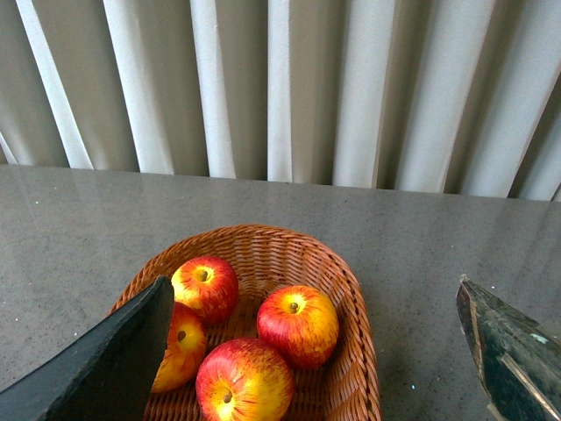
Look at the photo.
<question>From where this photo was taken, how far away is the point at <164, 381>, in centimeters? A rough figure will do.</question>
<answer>28cm.</answer>
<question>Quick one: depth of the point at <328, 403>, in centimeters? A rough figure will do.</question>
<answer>30cm.</answer>
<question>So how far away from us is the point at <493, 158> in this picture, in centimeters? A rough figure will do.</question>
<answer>62cm.</answer>
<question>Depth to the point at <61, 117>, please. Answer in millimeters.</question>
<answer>672mm.</answer>
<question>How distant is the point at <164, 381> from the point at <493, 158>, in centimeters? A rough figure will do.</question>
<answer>63cm.</answer>
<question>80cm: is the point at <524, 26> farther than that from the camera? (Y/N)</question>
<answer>N.</answer>
